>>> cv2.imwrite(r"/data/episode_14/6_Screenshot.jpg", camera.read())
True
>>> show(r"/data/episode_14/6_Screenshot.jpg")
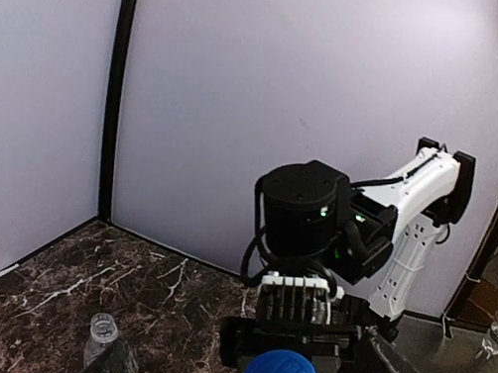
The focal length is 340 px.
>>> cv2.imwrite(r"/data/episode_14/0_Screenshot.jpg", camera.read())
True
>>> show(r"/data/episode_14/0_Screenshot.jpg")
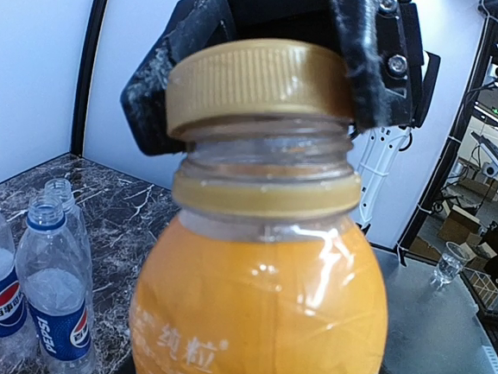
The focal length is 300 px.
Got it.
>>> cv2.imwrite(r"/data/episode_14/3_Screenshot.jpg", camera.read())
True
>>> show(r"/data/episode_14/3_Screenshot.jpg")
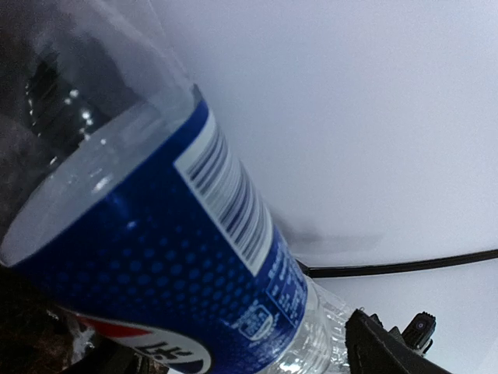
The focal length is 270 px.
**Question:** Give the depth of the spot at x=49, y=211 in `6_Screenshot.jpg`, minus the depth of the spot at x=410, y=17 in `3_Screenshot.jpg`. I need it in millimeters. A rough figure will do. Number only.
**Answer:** 564

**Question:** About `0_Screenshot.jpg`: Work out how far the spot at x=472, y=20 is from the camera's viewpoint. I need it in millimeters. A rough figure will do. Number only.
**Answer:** 517

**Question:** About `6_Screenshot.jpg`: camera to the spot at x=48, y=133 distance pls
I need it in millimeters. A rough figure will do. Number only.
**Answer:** 681

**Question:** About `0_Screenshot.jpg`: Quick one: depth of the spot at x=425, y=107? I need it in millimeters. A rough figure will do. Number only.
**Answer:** 404

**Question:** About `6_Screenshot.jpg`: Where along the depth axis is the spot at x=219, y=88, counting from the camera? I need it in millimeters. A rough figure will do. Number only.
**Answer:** 769

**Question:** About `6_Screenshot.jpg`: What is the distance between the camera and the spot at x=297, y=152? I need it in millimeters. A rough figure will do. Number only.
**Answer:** 760

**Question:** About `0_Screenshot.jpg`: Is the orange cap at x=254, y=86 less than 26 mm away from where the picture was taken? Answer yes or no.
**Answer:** no

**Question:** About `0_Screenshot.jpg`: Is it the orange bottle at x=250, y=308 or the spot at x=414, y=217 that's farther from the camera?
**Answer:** spot at x=414, y=217

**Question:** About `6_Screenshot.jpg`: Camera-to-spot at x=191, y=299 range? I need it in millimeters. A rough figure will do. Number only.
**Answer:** 706

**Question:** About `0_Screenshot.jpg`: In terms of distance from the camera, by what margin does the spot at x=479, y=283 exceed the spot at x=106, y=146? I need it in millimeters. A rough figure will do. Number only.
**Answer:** 1262

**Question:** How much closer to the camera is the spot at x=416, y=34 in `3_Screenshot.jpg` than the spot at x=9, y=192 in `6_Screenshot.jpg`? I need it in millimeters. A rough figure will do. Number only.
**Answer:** 407

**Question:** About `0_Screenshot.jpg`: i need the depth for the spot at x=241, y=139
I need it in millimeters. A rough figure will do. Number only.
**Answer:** 55

